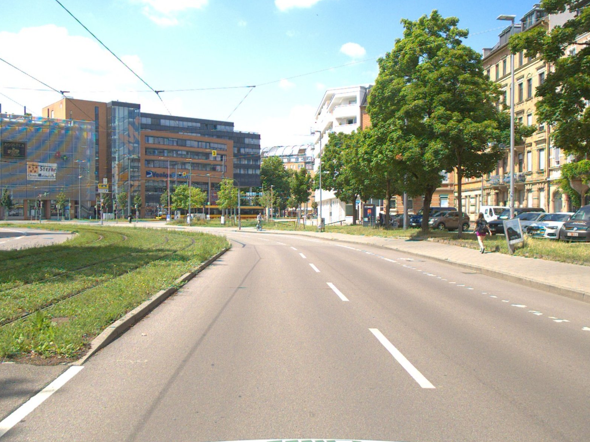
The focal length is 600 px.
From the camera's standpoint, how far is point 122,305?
8.90 m

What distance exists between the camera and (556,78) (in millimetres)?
16805

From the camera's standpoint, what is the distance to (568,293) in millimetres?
13035

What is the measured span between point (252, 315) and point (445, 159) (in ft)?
85.7

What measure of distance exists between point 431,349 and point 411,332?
42.5 inches

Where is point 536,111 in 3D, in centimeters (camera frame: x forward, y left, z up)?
(1724, -686, 297)

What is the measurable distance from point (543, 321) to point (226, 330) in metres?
4.91

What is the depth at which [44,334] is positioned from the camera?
6.87 metres

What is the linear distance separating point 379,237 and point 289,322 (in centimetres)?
3041

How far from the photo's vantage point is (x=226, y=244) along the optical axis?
87.7 ft

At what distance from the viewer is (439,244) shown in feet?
98.3

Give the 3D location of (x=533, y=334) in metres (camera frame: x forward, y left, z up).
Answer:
(8.21, -3.23, -1.46)

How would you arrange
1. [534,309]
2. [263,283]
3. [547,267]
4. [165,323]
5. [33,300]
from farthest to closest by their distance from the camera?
[547,267], [263,283], [534,309], [33,300], [165,323]

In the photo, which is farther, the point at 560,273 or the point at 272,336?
the point at 560,273

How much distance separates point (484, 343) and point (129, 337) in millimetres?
4363

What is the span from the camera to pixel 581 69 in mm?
16262

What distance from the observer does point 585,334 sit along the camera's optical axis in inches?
328

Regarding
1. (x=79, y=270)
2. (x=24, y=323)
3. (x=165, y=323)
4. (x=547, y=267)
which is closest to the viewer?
(x=24, y=323)

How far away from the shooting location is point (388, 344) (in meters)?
7.27

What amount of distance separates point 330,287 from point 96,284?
4.83 metres

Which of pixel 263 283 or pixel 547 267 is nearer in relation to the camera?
pixel 263 283

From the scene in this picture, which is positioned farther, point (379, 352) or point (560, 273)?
point (560, 273)

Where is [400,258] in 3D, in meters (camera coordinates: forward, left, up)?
(22.88, -3.99, -1.36)
